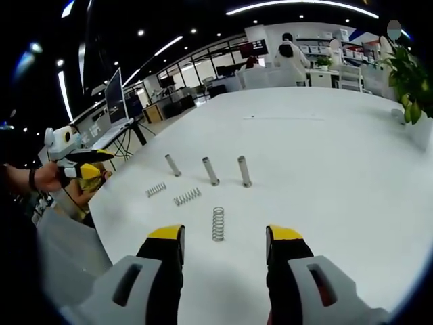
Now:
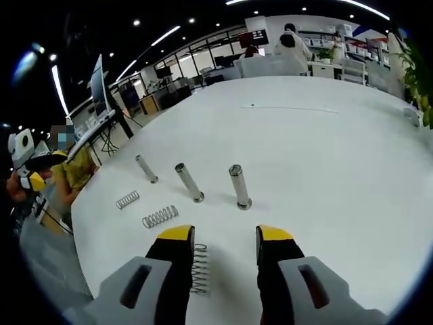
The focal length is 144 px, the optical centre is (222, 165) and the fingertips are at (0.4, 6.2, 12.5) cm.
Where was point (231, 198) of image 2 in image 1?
[239, 182]
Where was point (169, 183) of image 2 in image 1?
[190, 175]
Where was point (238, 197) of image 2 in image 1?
[243, 179]
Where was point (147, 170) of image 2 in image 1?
[173, 167]
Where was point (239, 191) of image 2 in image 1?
[243, 174]
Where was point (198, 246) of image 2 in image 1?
[217, 209]
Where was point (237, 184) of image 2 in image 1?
[241, 168]
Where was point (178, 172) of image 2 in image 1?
[204, 162]
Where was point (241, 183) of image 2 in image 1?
[245, 168]
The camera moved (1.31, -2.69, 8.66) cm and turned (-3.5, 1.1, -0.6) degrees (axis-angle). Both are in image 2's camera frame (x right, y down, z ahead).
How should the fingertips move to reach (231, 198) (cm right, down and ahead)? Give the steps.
In image 1: (239, 182)
Lens distortion: small
Without the rotation = (239, 182) rotated by (3.5, -1.1, 0.6) degrees = (236, 173)
Shift in y = 173 − 198 = -25 px
Pixels from centre = 173 − 165 = 8 px
Depth = (focal length × move down − pixels from centre × move ahead) ÷ shift = (144 × (-2.69) − 8 × 8.66) ÷ (-25) = (-387.36 − 69.28) ÷ (-25) = -456.64 ÷ (-25) = 18.3 cm
Right of the camera = (x − centre x) × depth ÷ focal length = (231 − 222) × 18.3 ÷ 144 = 1.1 cm
Down from the camera = (y − centre y) × depth ÷ focal length = (198 − 165) × 18.3 ÷ 144 = 4.2 cm
From the fingertips = (right, down, depth) − fingertips = (1.1, 4.2, 18.3) − (0.4, 6.2, 12.5) = (0.7, -2.0, 5.8) cm
Between the fingers? no
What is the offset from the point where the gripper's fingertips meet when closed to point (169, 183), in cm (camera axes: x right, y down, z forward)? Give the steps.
In image 1: (190, 175)
Lens distortion: too large to triangulate
Depth by eye ≈ 22.7 cm
Right of the camera ≈ -8.9 cm
Down from the camera ≈ 2.9 cm
From the fingertips = (right, down, depth) − fingertips = (-8.9, 2.9, 22.7) − (0.4, 6.2, 12.5) = (-9.3, -3.3, 10.2) cm
Between the fingers? no
